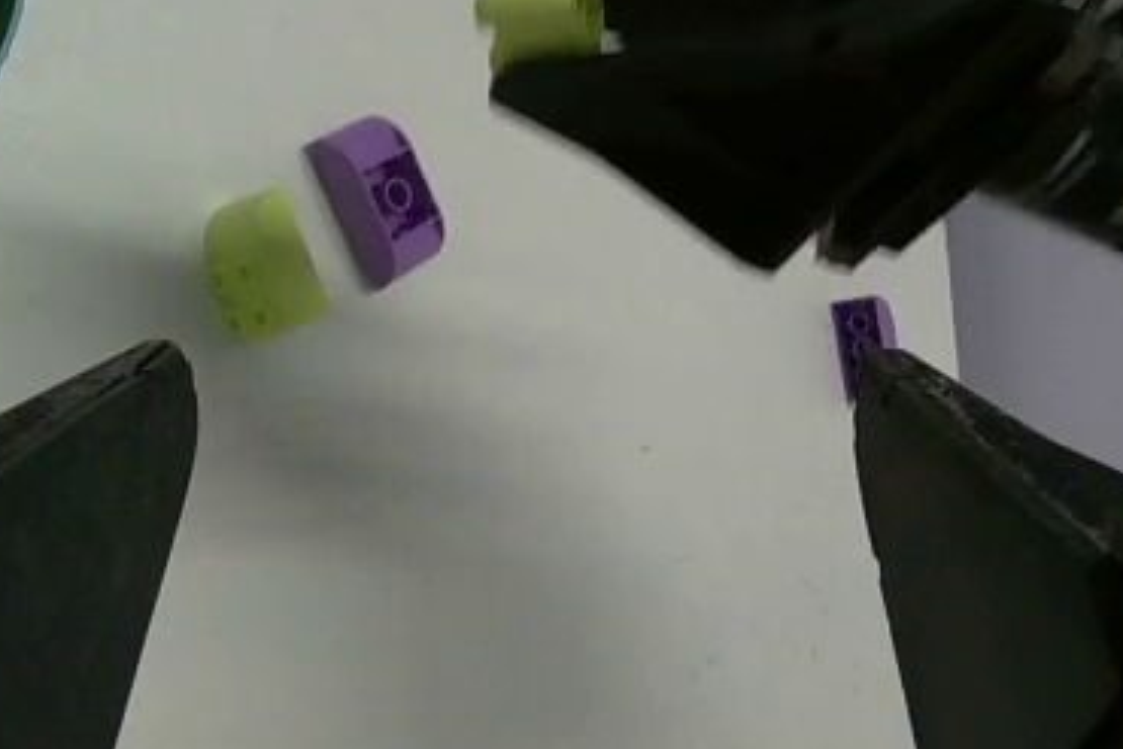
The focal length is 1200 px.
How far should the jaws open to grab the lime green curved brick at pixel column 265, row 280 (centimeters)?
3cm
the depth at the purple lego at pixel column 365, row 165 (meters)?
0.45m
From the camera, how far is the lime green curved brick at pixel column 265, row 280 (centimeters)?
40cm
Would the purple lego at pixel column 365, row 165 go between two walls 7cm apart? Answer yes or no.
yes
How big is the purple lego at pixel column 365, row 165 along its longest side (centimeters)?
6cm
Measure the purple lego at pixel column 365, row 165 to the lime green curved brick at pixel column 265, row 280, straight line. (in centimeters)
7cm
